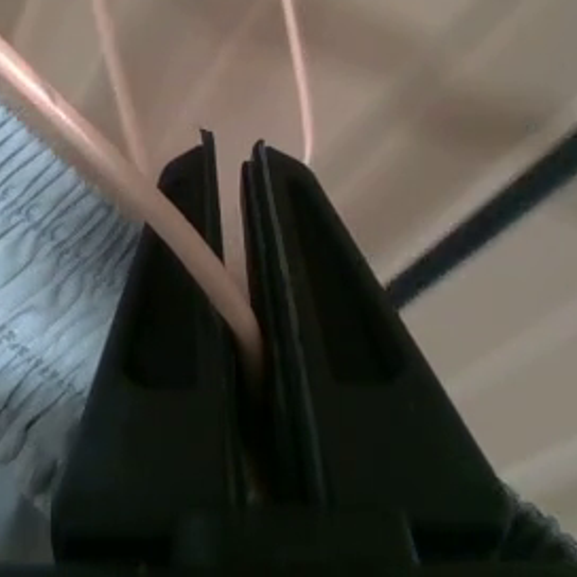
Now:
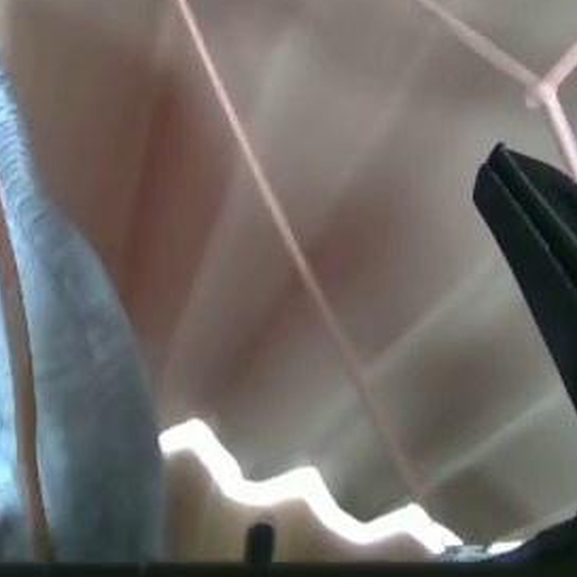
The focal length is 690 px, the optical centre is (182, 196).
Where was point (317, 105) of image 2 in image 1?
[159, 27]
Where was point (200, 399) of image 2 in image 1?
hidden
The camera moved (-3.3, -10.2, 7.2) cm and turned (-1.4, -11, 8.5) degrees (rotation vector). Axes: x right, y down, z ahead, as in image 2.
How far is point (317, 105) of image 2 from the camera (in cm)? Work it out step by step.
Match in image 1: (159, 27)
Lens distortion: small
With the camera's turn undone = (159, 27) rotated by (1.4, 11, -8.5) degrees = (266, 3)
Shift in y = 3 - 105 = -102 px
Pixels from centre = 3 - 196 = -193 px
Depth = (focal length * move down - pixels from centre * move ahead) / shift = (690 * (-10.2) - (-193) * 7.2) / (-102) = (-7038 - (-1389.6)) / (-102) = -5648.4 / (-102) = 55.4 cm
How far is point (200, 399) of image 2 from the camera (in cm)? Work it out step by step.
Match in image 1: hidden, so can't triangulate
Depth ≈ 106.4 cm
